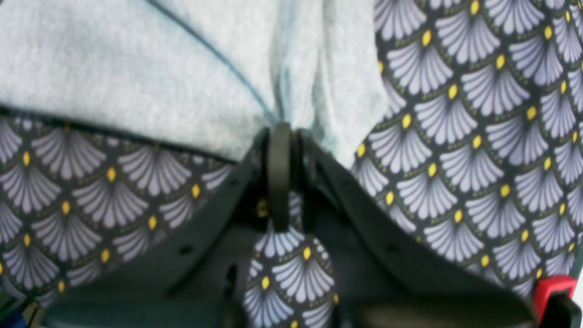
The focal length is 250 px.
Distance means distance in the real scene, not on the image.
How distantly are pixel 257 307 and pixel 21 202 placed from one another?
0.124m

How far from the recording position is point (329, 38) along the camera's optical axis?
10.7 cm

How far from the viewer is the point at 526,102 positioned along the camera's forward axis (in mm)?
121

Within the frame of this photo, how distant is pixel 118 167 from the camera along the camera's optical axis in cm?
11.7

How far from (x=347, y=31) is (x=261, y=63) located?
0.040 meters

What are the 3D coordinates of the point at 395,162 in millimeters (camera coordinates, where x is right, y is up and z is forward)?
(51, 1, 123)

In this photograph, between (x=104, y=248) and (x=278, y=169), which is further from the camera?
(x=104, y=248)

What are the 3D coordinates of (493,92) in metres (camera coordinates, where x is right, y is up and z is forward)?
(0.097, 0.035, 0.119)

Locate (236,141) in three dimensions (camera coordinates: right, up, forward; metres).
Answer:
(-0.025, 0.010, 0.113)

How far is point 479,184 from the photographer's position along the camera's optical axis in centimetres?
12.5

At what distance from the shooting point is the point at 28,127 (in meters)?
0.111

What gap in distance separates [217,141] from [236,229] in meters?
0.053

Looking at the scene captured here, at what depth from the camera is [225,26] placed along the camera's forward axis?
104 mm

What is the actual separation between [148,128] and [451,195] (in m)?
0.148

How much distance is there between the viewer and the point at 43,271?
121 mm

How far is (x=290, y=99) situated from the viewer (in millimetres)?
108

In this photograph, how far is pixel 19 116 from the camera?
109 millimetres

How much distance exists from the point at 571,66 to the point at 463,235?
0.099m

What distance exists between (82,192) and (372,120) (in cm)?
14.0

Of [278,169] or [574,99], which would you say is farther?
[574,99]
